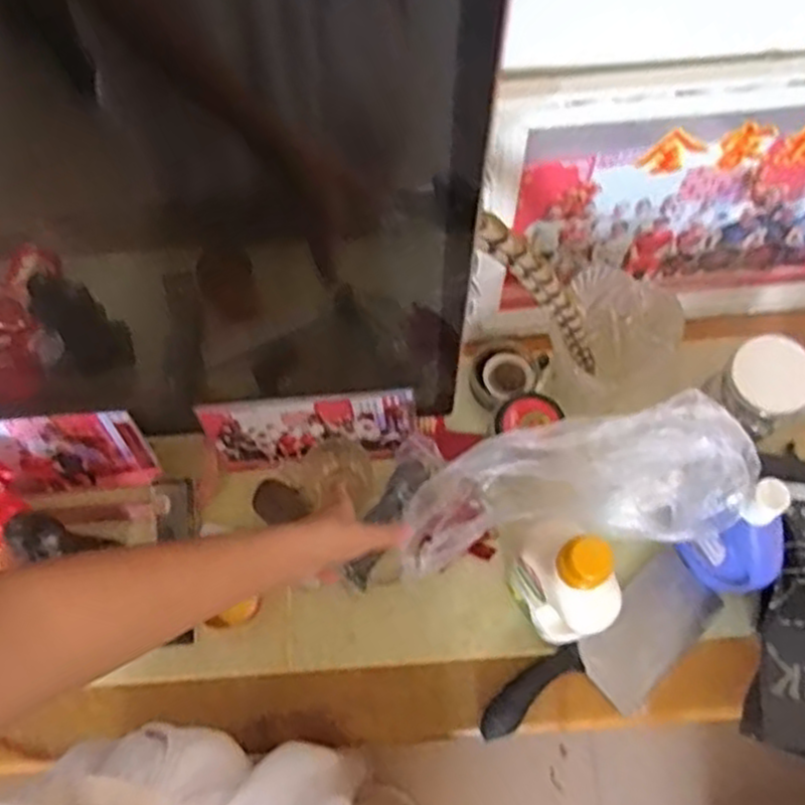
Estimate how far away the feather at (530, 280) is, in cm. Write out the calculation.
Opposite edges: (477, 220), (594, 359)
Actual size ≈ 15.2 cm
Size in pixels = √((594 - 477)² + (359 - 220)²) = 182 px
Focal length ≈ 770 px
Depth = focal length × actual size / size in pixels = 770 × 15.2 / 182 = 64.3 cm
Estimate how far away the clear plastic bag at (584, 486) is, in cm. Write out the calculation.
Opposite edges: (417, 490), (760, 474)
Actual size ≈ 31.4 cm
Size in pixels = √((760 - 417)² + (490 - 474)²) = 343 px
Depth = focal length × actual size / size in pixels = 770 × 31.4 / 343 = 70.5 cm
